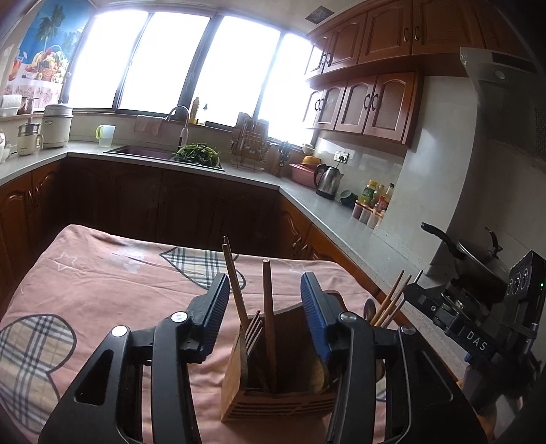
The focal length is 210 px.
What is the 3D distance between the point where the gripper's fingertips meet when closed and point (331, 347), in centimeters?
7.0

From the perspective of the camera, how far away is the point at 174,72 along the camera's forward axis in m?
1.409

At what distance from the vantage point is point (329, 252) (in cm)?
78.2

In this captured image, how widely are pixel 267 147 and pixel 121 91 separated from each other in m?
1.476

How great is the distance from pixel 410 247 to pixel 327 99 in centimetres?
124.2

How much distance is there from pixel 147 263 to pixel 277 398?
14.49 inches

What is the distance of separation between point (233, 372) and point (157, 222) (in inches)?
48.39

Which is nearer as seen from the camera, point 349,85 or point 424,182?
point 424,182

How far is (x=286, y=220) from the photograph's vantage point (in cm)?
115.7

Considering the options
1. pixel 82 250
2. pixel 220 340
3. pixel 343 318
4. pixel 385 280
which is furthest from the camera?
pixel 385 280

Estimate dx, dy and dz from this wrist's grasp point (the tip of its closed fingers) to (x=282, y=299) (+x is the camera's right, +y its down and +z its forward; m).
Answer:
(0.042, 0.124, 0.295)

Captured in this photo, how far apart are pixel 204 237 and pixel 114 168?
0.730 meters

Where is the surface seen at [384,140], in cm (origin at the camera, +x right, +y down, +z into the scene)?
(62.3, -43.0, 89.1)

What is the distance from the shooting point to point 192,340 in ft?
0.234

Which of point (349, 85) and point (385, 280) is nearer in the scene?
point (385, 280)

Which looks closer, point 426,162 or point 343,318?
point 343,318

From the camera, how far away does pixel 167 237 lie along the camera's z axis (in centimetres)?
126.4

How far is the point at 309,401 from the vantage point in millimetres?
143

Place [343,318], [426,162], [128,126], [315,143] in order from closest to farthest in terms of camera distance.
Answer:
[343,318], [426,162], [128,126], [315,143]

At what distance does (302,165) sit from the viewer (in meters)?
1.681

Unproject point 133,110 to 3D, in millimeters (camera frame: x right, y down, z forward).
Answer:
(-1158, -1021, 1425)

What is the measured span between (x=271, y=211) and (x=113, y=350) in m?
1.310

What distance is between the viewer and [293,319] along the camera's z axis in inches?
6.95

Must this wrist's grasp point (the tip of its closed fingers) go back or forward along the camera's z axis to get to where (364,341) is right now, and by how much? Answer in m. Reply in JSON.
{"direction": "back", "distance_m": 0.068}

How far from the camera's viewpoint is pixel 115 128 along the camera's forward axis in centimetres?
129.2

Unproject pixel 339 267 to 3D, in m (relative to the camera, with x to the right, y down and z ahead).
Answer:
(0.234, 0.134, 0.609)

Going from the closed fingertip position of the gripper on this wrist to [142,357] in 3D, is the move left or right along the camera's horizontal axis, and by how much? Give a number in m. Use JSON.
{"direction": "left", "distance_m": 0.048}
